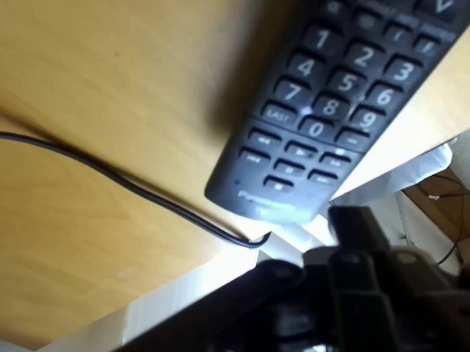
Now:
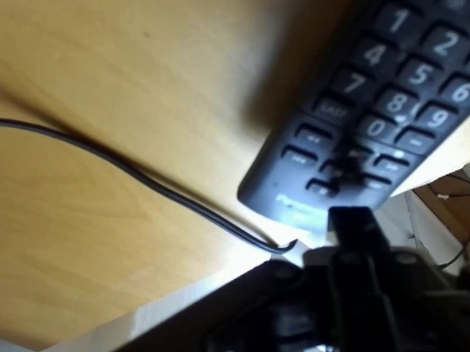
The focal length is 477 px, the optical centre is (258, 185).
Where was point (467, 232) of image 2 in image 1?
[458, 231]
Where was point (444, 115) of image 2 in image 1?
[372, 116]
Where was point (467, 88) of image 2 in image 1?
[388, 93]
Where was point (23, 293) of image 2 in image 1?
[18, 293]
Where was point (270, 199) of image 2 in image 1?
[233, 195]
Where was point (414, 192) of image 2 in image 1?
[404, 192]
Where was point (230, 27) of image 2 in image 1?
[189, 45]
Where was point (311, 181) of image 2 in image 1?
[267, 178]
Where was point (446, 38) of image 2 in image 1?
[363, 52]
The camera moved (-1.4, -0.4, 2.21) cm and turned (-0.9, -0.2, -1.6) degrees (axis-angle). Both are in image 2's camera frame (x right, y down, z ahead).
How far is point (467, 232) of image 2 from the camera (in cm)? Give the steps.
Same point in image 1: (458, 231)
Lens distortion: small
With the camera's turn undone = (458, 231) rotated by (0.9, 0.2, 1.6) degrees = (458, 229)
Disparity in x = 458 - 467 = -9 px, too small to triangulate
Depth ≈ 145.5 cm
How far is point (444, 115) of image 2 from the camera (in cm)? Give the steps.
Same point in image 1: (372, 116)
Lens distortion: small
With the camera's turn undone = (372, 116) rotated by (0.9, 0.2, 1.6) degrees = (376, 112)
Disparity in x = 376 - 444 = -68 px
Pixels from centre = 376 - 258 = 118 px
Depth = (focal length · move right - pixels from centre · move ahead) / disparity = (477 · (-1.4) - 118 · 2.21) / (-68) = (-667.8 - 260.78) / (-68) = -928.58 / (-68) = 13.7 cm
